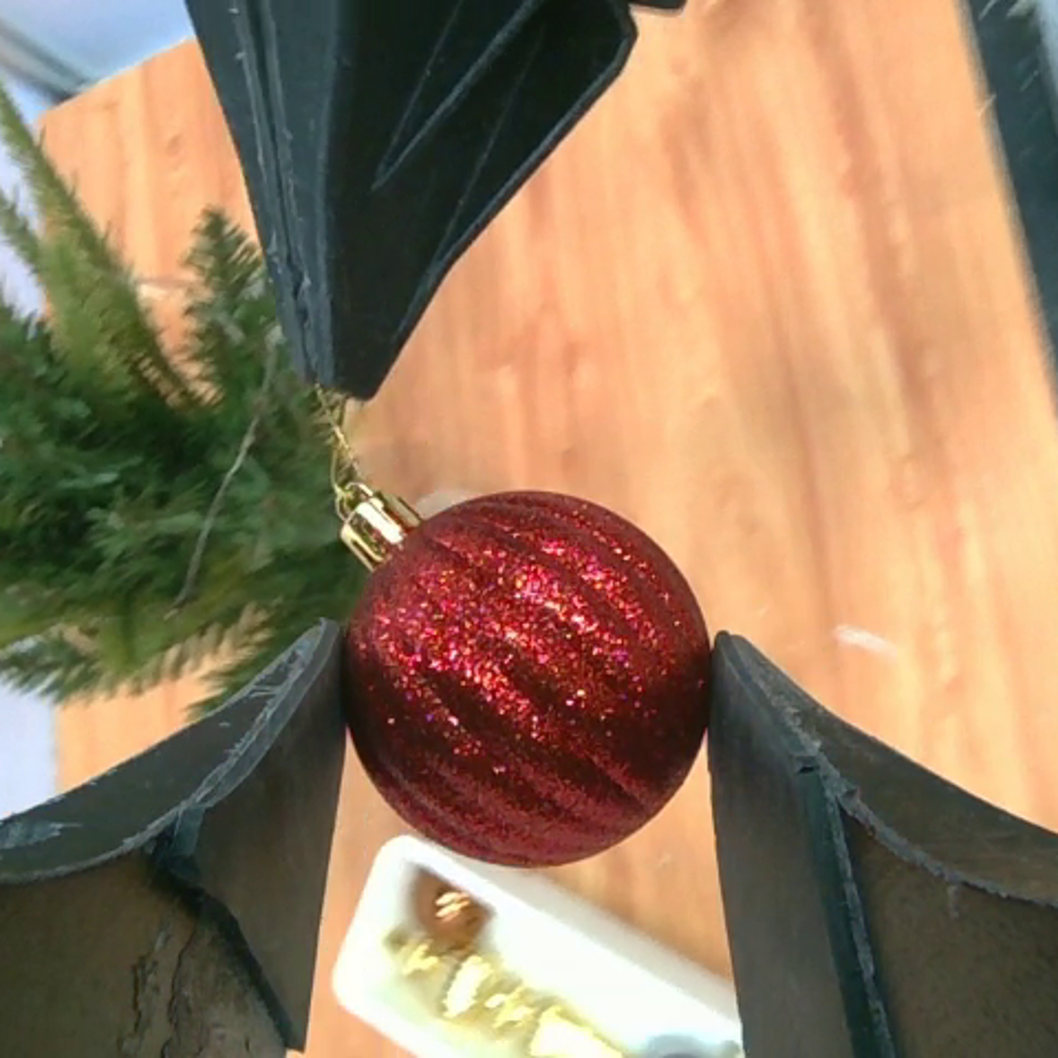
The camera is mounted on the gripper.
| required jaw opening for the red glitter bauble | 5.0 centimetres |
